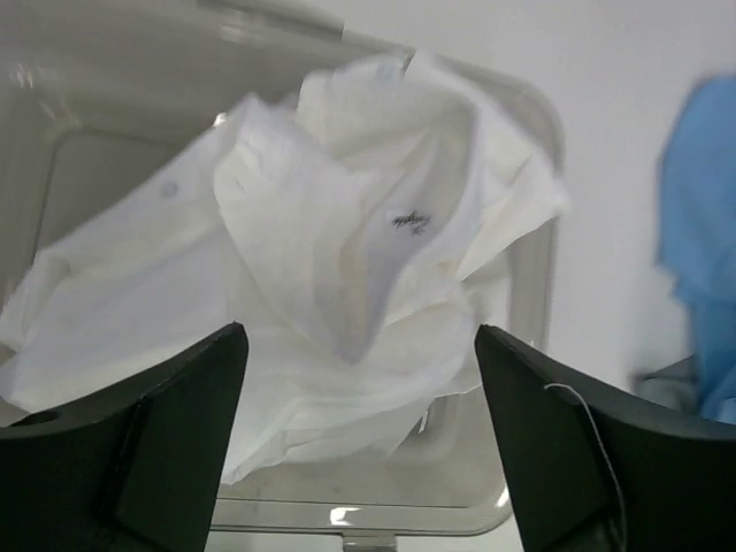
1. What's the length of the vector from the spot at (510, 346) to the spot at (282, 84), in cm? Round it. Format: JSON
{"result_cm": 27}
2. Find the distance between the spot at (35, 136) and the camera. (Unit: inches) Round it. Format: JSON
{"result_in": 13}
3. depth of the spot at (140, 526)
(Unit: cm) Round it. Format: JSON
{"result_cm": 8}
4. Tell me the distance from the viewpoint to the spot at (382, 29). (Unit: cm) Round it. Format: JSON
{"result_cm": 42}
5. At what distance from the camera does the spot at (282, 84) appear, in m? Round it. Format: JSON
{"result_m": 0.32}
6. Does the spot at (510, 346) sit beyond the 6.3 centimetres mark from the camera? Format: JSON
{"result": true}
